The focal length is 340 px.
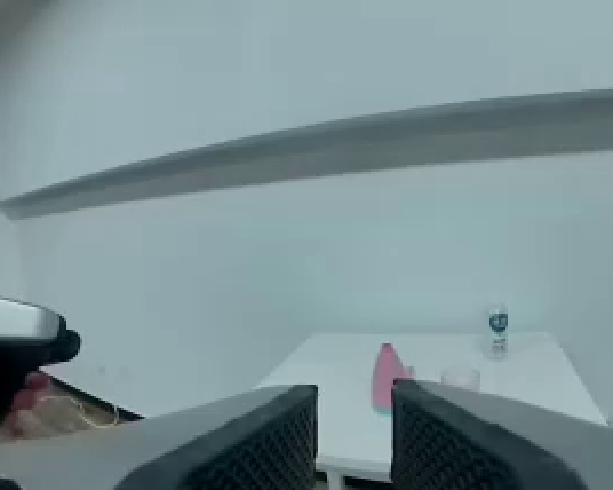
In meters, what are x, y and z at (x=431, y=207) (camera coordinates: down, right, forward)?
(-0.120, 0.402, 1.072)

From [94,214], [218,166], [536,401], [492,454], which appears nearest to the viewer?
[492,454]

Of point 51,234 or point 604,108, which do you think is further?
point 51,234

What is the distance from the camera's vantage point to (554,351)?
79.6 centimetres

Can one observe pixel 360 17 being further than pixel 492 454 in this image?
Yes

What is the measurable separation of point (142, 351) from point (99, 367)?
541 mm

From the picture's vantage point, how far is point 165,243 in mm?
1635

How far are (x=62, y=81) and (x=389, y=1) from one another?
6.183 feet

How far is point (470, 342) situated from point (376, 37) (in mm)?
982

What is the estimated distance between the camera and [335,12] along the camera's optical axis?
984mm

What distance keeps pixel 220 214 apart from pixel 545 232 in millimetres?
1225

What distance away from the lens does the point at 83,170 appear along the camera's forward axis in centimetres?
166.2

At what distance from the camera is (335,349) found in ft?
3.589

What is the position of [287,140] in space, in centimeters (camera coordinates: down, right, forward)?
(-38.7, -7.8, 126.9)

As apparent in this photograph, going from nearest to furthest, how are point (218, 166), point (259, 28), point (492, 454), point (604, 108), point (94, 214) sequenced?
point (492, 454)
point (604, 108)
point (259, 28)
point (218, 166)
point (94, 214)

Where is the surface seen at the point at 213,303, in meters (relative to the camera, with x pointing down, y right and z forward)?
(0.258, -0.410, 1.538)

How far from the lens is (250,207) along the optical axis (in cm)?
138.9

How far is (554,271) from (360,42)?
3.100 ft

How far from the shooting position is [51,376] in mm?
2496

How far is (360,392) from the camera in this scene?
81.0cm

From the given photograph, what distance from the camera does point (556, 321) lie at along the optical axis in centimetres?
92.8

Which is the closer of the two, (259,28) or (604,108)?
(604,108)

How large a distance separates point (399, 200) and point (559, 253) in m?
0.545
